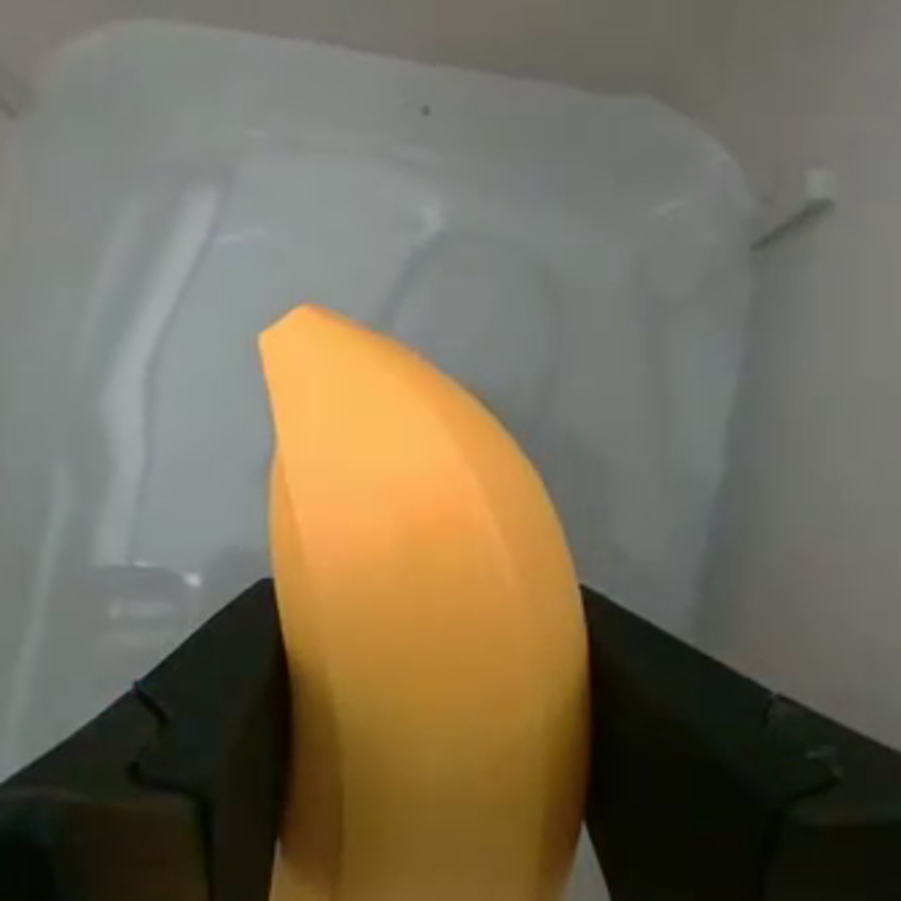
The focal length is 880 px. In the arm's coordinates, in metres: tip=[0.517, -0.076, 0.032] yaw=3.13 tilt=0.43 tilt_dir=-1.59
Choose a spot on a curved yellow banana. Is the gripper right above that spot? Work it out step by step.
Curved yellow banana: pixel (415, 568)
Spot straight below the gripper: (437, 632)
Gap right in the image ≈ -0.004 m
Gap up in the image ≈ 0.009 m
Image right, in the arm's axes = (cos(yaw), sin(yaw)) = (cos(3.13), sin(3.13)) = (-1.000, 0.012)
Image up, in the arm's axes = (-sin(yaw), cos(yaw)) = (-0.012, -1.000)
Move = gap right × image right + gap up × image up = -0.004 × (-1.000, 0.012) + 0.009 × (-0.012, -1.000) = (0.004, -0.009) m
Goal = tip + move = (0.517, -0.076) + (0.004, -0.009) = (0.521, -0.085) m
Distance to move = √(0.004² + (-0.009)²) = 0.010 m
Lined up (within 0.02 m)? 0.010 < 0.02, so yes
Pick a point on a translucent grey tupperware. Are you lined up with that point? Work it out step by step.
Translucent grey tupperware: pixel (95, 391)
Spot straight below the gripper: (437, 632)
Gap right in the image ≈ -0.050 m
Gap up in the image ≈ 0.035 m
Image right, in the arm's axes = (cos(yaw), sin(yaw)) = (cos(3.13), sin(3.13)) = (-1.000, 0.012)
Image up, in the arm's axes = (-sin(yaw), cos(yaw)) = (-0.012, -1.000)
Move = gap right × image right + gap up × image up = -0.050 × (-1.000, 0.012) + 0.035 × (-0.012, -1.000) = (0.050, -0.036) m
Goal = tip + move = (0.517, -0.076) + (0.050, -0.036) = (0.567, -0.112) m
Distance to move = √(0.050² + (-0.036)²) = 0.062 m
Lined up (within 0.02 m)? 0.062 ≥ 0.02, so no
